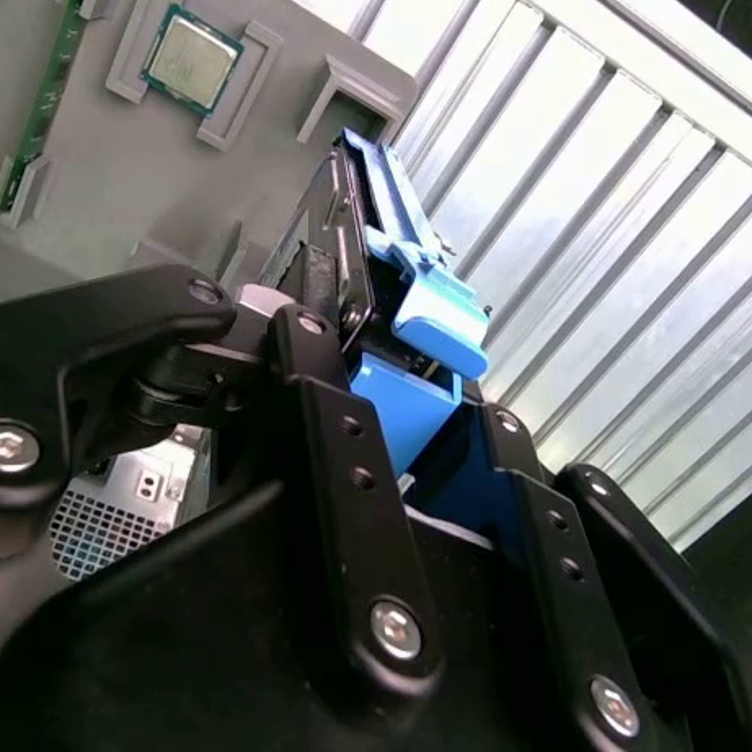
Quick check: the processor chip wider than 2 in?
nope
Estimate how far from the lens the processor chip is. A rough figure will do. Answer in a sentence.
The processor chip appears at a camera distance of 12 in.
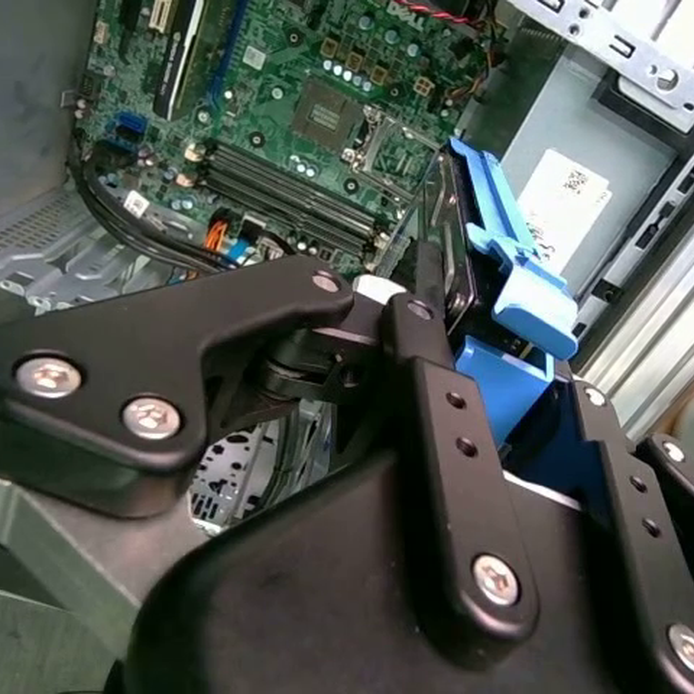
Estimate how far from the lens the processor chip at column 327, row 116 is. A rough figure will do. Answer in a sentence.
The processor chip at column 327, row 116 appears at a camera distance of 16 in.
